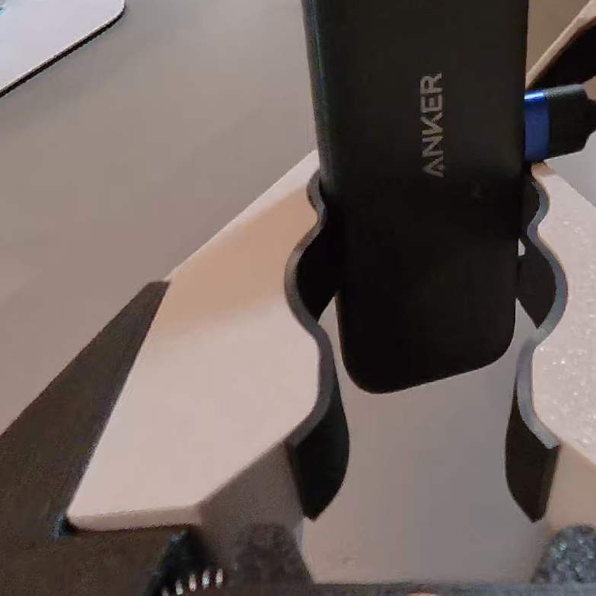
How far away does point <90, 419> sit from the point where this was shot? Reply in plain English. Estimated at 3.2 inches.
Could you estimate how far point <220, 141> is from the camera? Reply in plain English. Estimated at 12.4 inches.
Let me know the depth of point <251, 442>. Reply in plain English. I'd say 3.0 inches.
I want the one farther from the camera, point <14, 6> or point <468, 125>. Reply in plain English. Point <14, 6>, it's more distant.
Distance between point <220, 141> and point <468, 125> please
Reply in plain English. That's roughly 8.9 inches.
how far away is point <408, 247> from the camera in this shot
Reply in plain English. Approximately 4.6 inches.
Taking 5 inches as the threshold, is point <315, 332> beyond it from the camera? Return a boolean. false
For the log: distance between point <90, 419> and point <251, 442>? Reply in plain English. Estimated: 0.8 inches.
